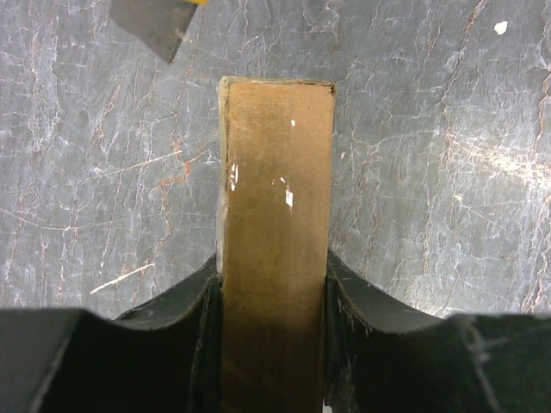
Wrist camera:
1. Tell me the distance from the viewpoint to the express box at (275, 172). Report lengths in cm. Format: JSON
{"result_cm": 9.5}
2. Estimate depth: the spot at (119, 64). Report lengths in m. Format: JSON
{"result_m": 0.260}
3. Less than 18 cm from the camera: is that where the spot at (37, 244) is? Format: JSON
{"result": false}
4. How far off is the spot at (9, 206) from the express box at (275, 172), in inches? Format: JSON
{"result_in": 12.4}
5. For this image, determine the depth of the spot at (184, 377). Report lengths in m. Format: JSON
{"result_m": 0.061}
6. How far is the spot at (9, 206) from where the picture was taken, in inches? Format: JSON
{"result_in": 11.8}
